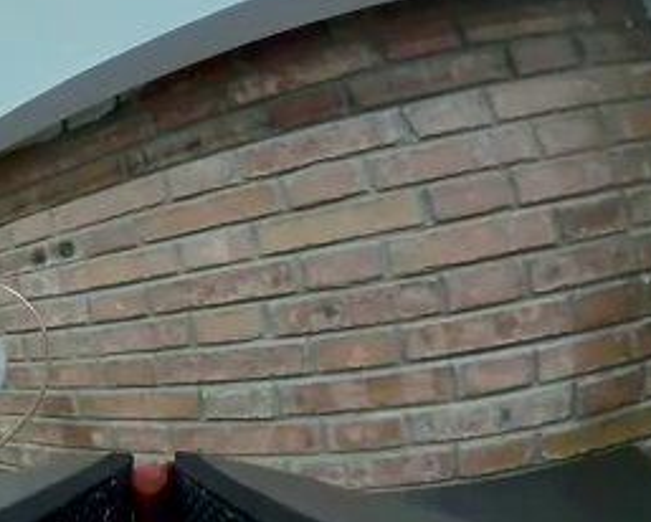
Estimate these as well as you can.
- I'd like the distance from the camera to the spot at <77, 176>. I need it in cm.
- 56.6 centimetres, roughly.
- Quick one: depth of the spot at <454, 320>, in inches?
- That's 21.3 inches.
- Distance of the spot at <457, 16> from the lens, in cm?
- 54.9 centimetres.
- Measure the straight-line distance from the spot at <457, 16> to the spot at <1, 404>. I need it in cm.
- Around 108.1 centimetres, point to point.
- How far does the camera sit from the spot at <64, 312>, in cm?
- I'd estimate 56.0 centimetres.
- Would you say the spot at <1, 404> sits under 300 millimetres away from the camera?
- no
